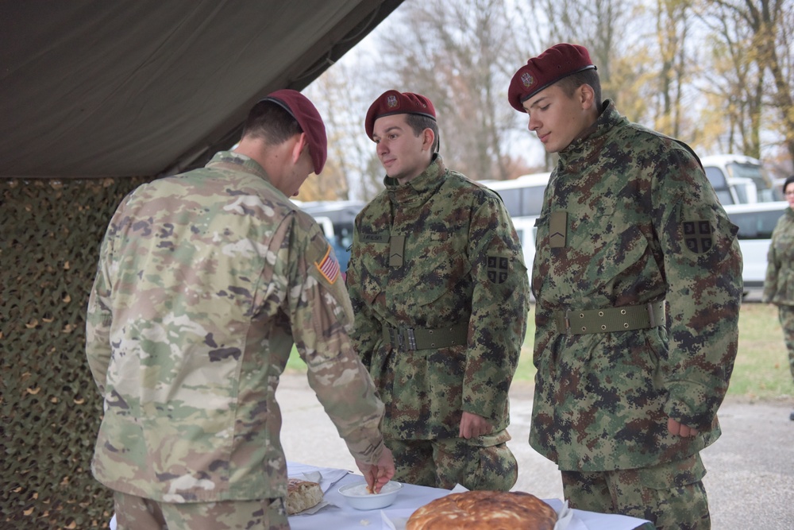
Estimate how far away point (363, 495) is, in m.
2.12
